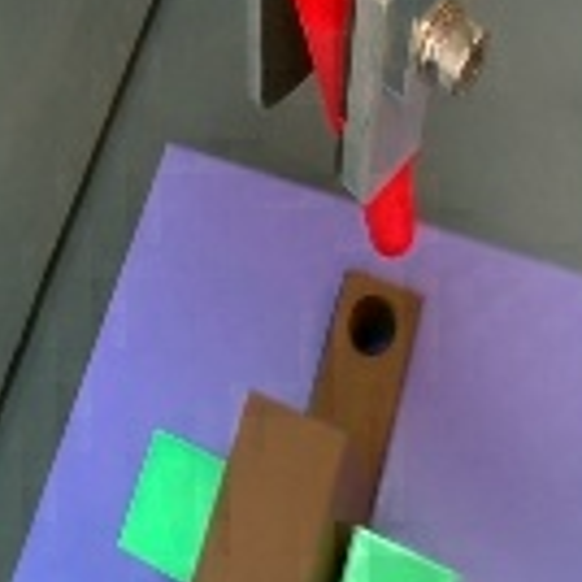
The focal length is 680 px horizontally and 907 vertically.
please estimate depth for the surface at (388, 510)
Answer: ~25.5 cm.
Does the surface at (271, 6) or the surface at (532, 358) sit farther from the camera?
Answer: The surface at (532, 358).
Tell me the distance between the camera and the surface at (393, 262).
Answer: ~28.2 cm.
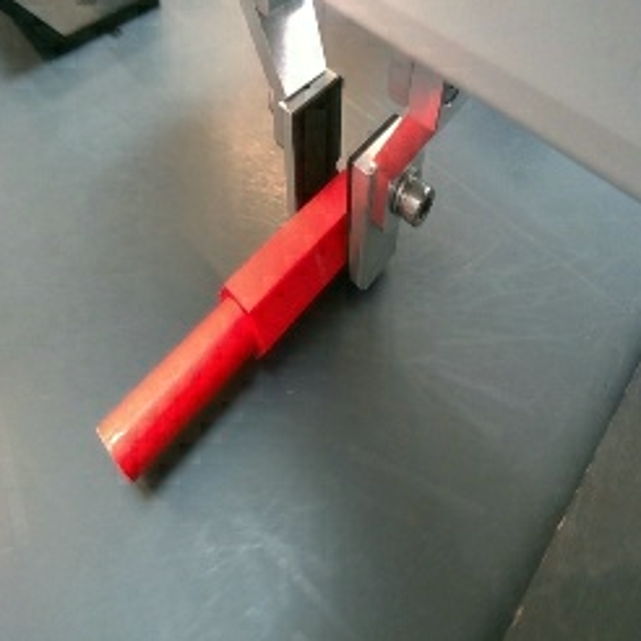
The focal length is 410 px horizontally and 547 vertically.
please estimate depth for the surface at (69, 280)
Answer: ~14.8 cm.
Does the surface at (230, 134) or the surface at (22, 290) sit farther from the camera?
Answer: The surface at (230, 134).
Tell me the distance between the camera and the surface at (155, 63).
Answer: ~21.1 cm.
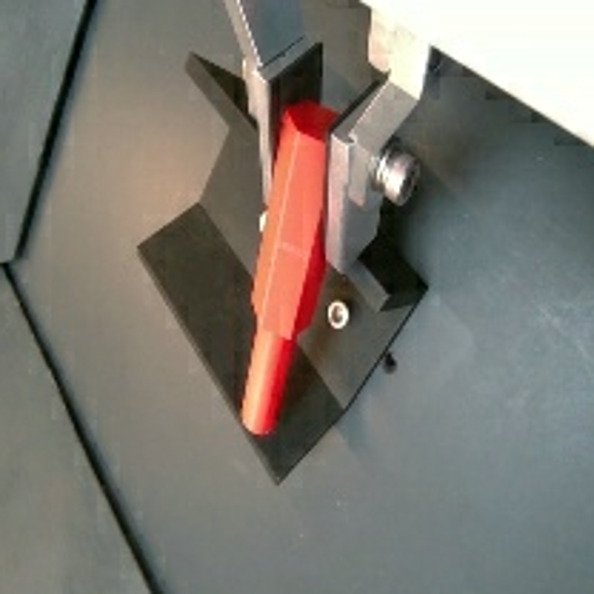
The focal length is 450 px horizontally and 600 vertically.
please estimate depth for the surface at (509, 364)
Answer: ~17.5 cm.
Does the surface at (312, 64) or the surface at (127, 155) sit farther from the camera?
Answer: The surface at (127, 155).
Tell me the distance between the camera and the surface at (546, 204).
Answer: ~16.6 cm.
